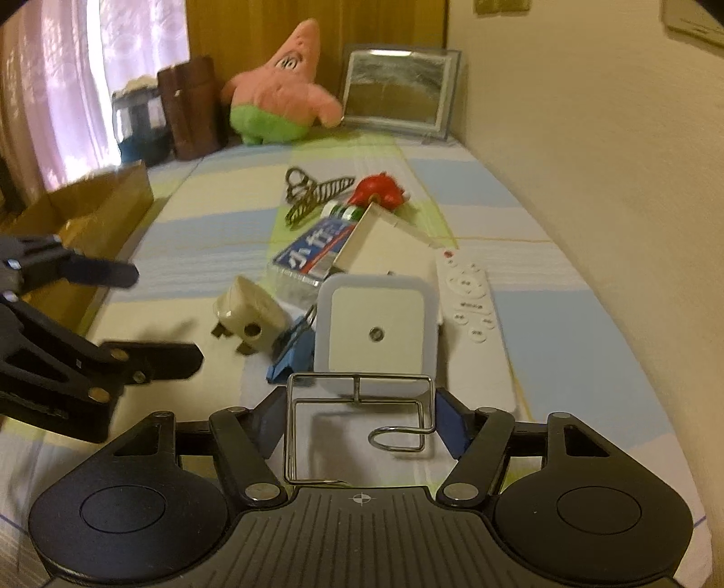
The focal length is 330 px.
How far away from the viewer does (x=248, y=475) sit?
0.062 metres

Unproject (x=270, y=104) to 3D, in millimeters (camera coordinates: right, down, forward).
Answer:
(-144, -335, 456)

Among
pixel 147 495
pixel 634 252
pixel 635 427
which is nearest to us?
pixel 147 495

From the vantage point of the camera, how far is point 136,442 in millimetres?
68

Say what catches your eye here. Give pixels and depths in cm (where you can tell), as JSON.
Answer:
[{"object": "bent metal wire holder", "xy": [357, 398]}, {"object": "white square night light", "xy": [375, 334], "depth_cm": 17.9}, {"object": "white remote", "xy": [471, 298], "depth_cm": 22.7}, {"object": "cardboard box", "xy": [86, 212], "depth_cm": 39.0}]

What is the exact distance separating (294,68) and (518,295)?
515mm

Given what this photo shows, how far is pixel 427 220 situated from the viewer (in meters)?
0.337

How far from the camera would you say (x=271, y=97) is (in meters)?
0.451

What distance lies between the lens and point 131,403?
0.186m

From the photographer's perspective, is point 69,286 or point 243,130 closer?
point 69,286

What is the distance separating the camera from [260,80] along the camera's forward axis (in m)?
0.445

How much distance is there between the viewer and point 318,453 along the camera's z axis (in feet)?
0.557

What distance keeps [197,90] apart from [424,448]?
627 mm

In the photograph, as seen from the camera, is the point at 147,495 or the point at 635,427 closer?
the point at 147,495

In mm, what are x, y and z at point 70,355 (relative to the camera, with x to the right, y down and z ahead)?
(-105, 16, 88)

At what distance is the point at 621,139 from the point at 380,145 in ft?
1.280

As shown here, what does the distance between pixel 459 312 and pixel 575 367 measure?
9.7 cm

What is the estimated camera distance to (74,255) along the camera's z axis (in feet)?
0.495
